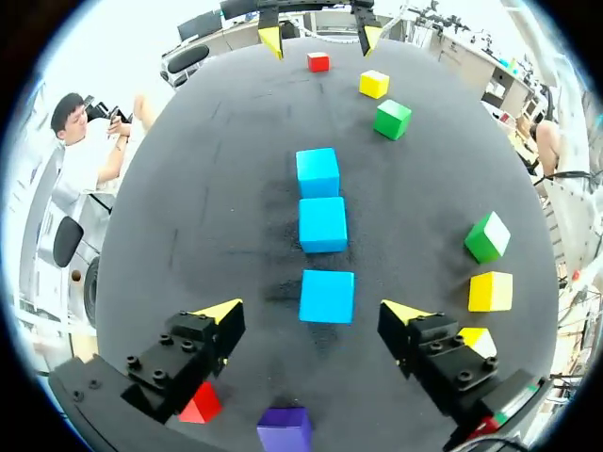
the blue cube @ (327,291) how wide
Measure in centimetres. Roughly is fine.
3 centimetres
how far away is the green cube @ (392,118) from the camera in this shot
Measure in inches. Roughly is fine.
6 inches
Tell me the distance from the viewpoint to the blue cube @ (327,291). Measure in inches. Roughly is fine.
4 inches
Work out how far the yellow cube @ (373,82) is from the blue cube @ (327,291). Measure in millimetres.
254 millimetres
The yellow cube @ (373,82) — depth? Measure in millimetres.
196 millimetres
